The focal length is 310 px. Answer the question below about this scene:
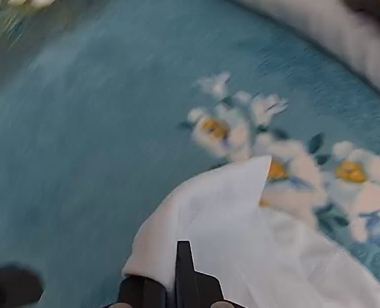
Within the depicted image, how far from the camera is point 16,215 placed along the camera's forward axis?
0.267 meters

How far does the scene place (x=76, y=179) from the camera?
0.907ft

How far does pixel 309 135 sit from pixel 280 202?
0.071 meters

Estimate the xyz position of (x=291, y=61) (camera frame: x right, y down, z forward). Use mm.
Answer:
(109, -99, 306)

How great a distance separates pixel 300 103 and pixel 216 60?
0.322 feet

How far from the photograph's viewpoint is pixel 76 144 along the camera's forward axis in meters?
0.291

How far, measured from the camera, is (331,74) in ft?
0.969

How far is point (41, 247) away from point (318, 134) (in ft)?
0.920

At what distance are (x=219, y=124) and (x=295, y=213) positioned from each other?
106mm

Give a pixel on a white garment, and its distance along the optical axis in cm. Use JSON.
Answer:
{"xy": [305, 279], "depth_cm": 20.9}

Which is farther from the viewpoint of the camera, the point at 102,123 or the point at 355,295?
the point at 102,123

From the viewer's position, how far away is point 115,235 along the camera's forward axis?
0.830 ft

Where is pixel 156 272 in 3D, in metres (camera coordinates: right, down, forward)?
(-0.011, 0.040, 0.099)

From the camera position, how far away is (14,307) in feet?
0.365

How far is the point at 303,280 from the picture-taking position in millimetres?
207

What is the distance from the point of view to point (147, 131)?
0.949 ft

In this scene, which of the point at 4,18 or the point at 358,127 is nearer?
the point at 358,127

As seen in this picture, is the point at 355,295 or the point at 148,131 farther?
the point at 148,131

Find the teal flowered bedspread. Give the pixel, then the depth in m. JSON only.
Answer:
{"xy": [65, 152], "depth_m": 0.289}
